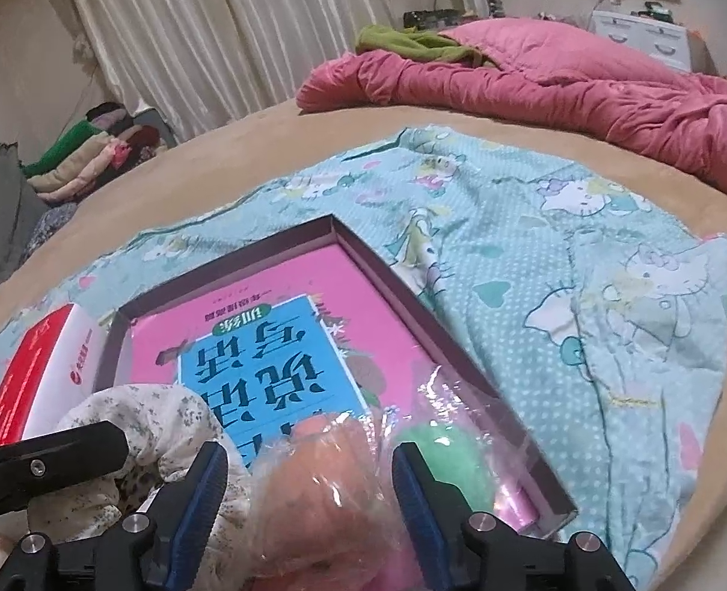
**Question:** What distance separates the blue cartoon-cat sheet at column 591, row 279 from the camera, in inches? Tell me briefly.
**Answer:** The depth is 9.2 inches.

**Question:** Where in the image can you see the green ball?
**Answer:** column 447, row 466

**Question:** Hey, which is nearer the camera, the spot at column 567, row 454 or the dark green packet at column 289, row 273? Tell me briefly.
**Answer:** No dark green packet in view, so I can't say.

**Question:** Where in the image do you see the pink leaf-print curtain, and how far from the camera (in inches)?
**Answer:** There isn't a pink leaf-print curtain in this view.

